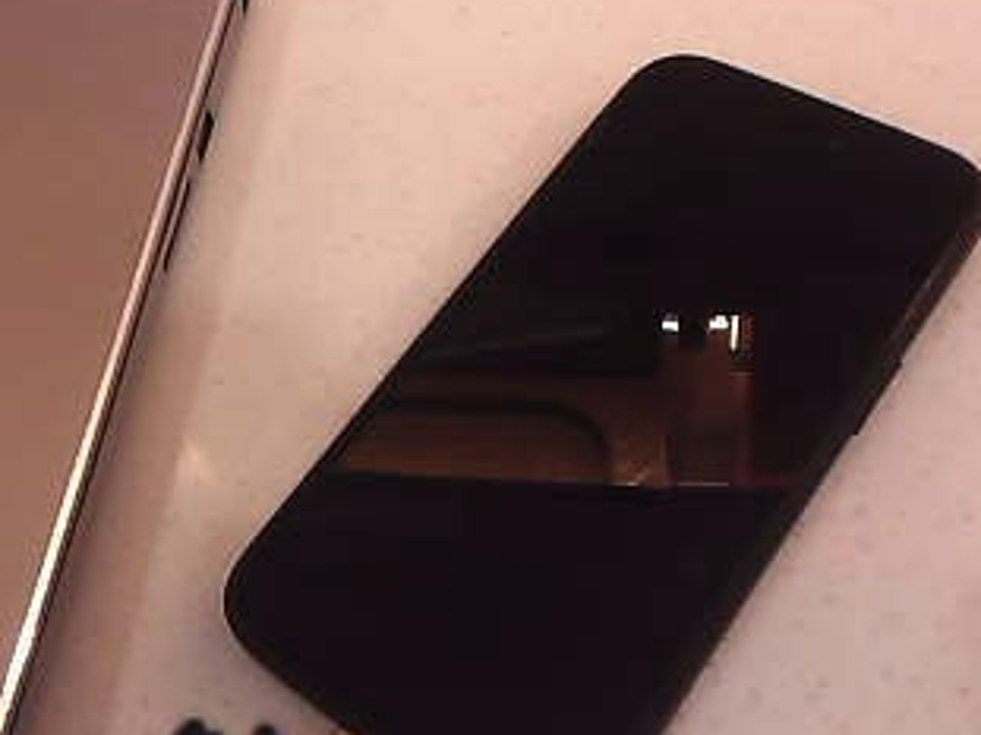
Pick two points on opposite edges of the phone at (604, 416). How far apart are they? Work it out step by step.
True size ~ 8.0 cm
Edge pixels: (443, 310), (782, 535)
Size in pixels = sqrt((782 - 443)**2 + (535 - 310)**2) = 407 px
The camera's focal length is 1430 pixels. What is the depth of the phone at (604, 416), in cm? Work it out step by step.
Distance = focal length * true size / size in pixels = 1430 * 8.0 / 407 = 28.1 cm
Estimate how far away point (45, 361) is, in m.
0.292
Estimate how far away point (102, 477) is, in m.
0.298
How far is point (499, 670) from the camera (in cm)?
24.9
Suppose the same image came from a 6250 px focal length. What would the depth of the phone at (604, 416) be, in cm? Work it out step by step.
Distance = focal length * true size / size in pixels = 6250 * 8.0 / 407 = 122.9 cm
